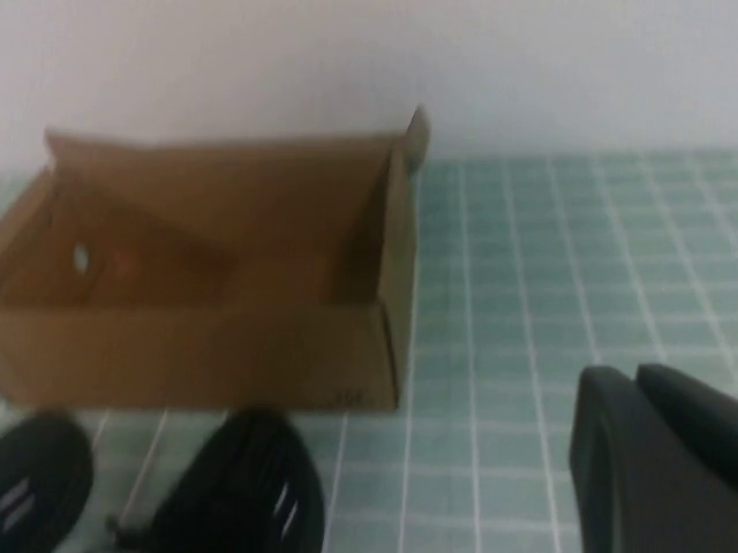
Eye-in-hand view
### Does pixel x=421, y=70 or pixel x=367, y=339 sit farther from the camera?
pixel x=421, y=70

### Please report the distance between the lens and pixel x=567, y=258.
0.648 metres

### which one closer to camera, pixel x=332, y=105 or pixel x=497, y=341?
pixel x=497, y=341

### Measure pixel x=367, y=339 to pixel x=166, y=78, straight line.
0.475 metres

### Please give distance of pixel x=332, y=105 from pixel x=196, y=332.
0.404 metres

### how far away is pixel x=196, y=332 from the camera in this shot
0.464 metres

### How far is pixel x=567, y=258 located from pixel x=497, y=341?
0.130 metres

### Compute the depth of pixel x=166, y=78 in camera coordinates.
0.782 metres

